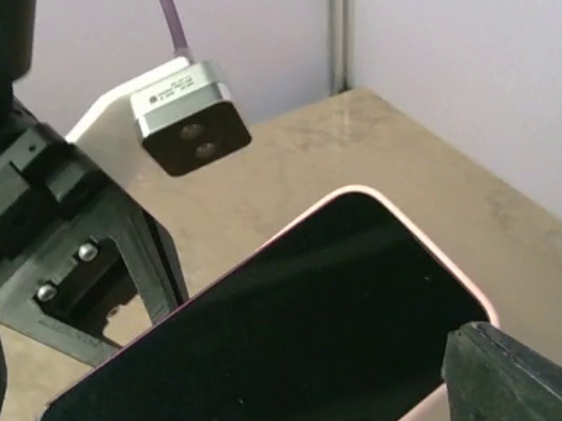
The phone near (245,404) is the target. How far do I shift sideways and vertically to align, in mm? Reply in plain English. Needs 7mm right and 79mm down to point at the phone.
